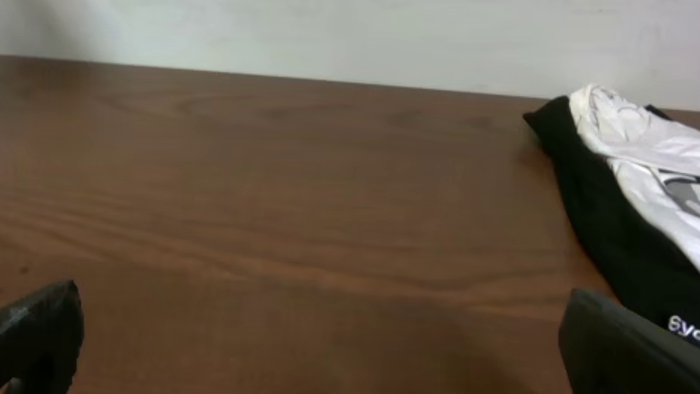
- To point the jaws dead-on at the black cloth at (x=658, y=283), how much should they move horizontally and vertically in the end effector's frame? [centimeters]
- 21.6 centimeters to the right; 13.9 centimeters down
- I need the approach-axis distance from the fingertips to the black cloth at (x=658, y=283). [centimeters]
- 17.6 centimeters
